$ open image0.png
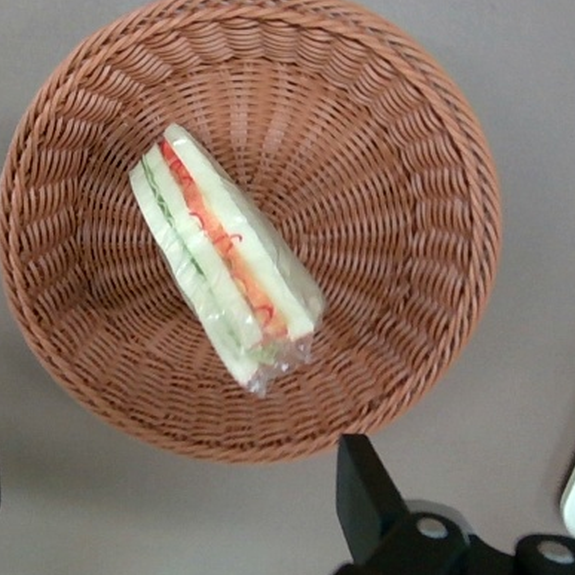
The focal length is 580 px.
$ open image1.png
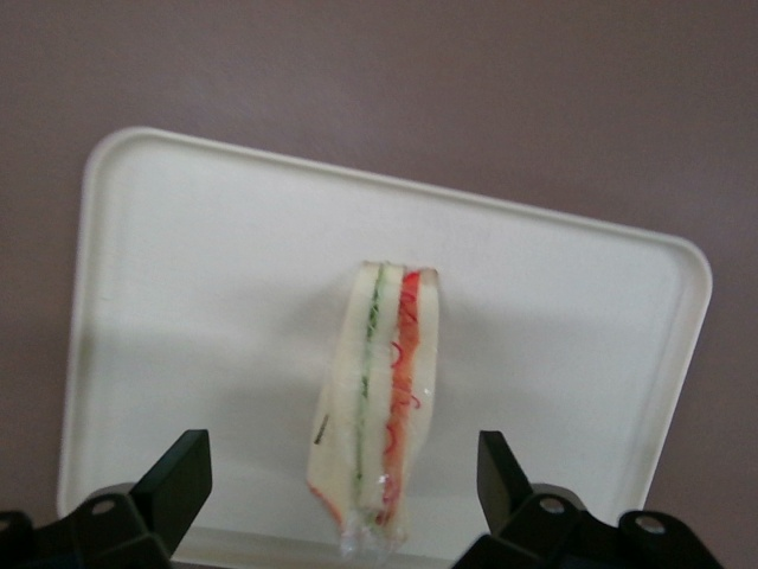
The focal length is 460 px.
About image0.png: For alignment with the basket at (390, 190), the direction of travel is right.
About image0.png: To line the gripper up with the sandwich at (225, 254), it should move 2 centimeters to the right and 3 centimeters up.
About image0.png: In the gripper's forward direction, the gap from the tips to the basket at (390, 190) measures 21 centimeters.
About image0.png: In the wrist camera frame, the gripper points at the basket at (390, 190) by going up.
